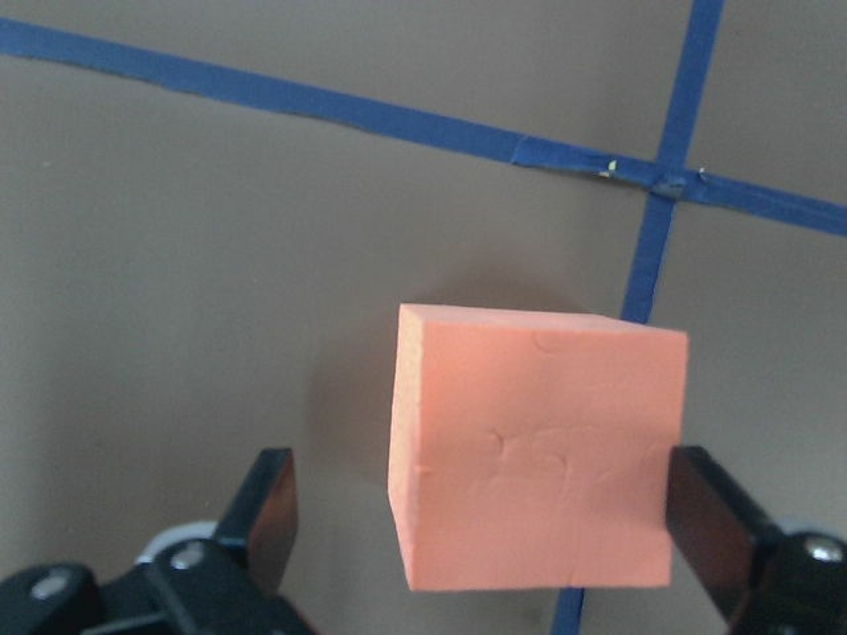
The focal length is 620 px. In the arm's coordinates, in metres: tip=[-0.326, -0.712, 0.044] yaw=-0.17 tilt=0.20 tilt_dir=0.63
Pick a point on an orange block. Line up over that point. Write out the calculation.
Orange block: at (536, 420)
Spot straight below the gripper: (478, 465)
Error right in the image ≈ 0.008 m
Error up in the image ≈ 0.017 m
Image right, in the arm's axes = (cos(yaw), sin(yaw)) = (cos(-0.17), sin(-0.17)) = (0.986, -0.169)
Image up, in the arm's axes = (-sin(yaw), cos(yaw)) = (0.169, 0.986)
Move = error right * image right + error up * image up = 0.008 * (0.986, -0.169) + 0.017 * (0.169, 0.986) = (0.011, 0.015) m
Target = tip + move = (-0.326, -0.712) + (0.011, 0.015) = (-0.315, -0.697) m
Distance to move = sqrt(0.011^2 + 0.015^2) = 0.019 m
Already lined up (within 0.02 m)? 0.019 < 0.02, so yes
